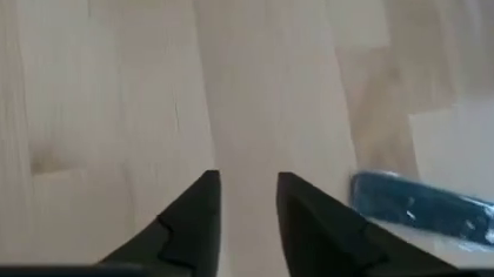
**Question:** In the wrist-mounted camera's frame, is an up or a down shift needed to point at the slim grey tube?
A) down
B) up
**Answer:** A) down

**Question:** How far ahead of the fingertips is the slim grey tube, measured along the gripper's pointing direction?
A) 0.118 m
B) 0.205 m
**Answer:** A) 0.118 m

